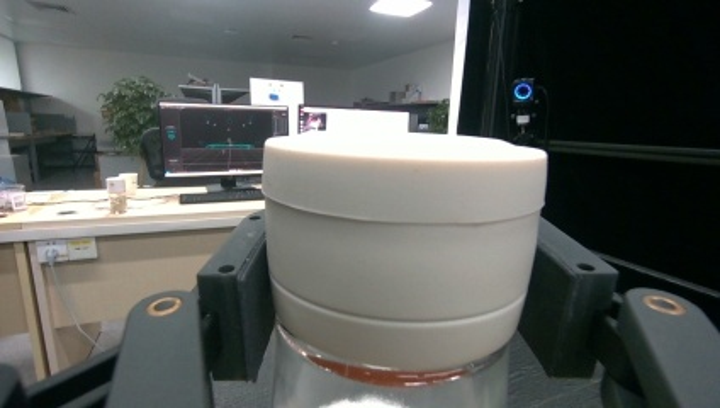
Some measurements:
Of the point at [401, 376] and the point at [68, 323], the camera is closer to the point at [401, 376].
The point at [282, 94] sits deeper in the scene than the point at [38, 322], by 2.81 metres.
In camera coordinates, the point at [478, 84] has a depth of 1.26 metres.
